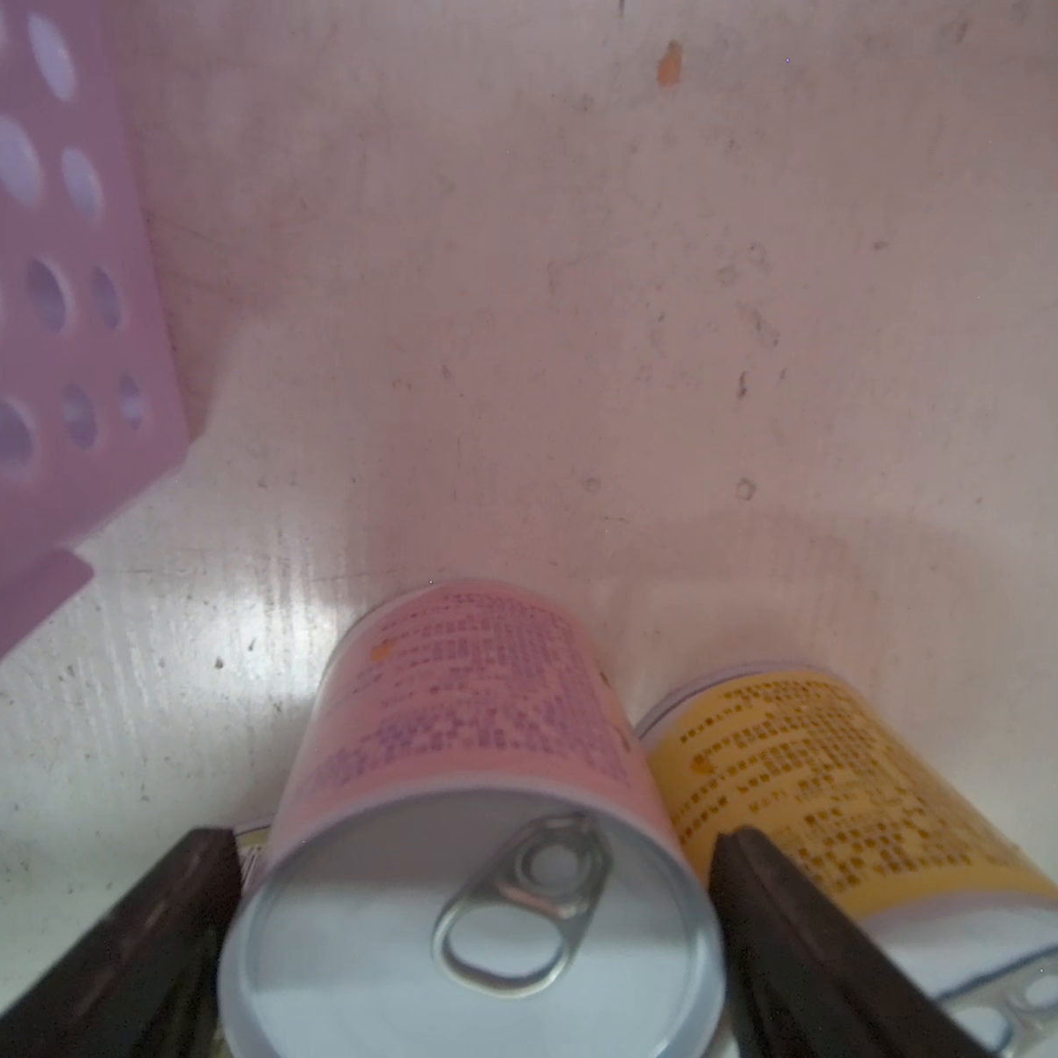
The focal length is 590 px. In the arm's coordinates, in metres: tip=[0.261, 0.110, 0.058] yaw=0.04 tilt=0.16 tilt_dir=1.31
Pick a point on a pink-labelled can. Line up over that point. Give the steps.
Pink-labelled can: at (474, 909)
Spot straight below the gripper: (491, 866)
Offset right in the image: about -0.003 m
Offset up in the image: about 0.003 m
Image right, in the arm's axes = (cos(yaw), sin(yaw)) = (cos(0.04), sin(0.04)) = (0.999, 0.040)
Image up, in the arm's axes = (-sin(yaw), cos(yaw)) = (-0.040, 0.999)
Move = offset right * image right + offset up * image up = -0.003 * (0.999, 0.040) + 0.003 * (-0.040, 0.999) = (-0.003, 0.003) m
New position = tip + move = (0.261, 0.110) + (-0.003, 0.003) = (0.258, 0.113) m
Distance to move = sqrt((-0.003)^2 + 0.003^2) = 0.004 m
Lined up before moving (within 0.02 m)? 0.004 < 0.02, so yes
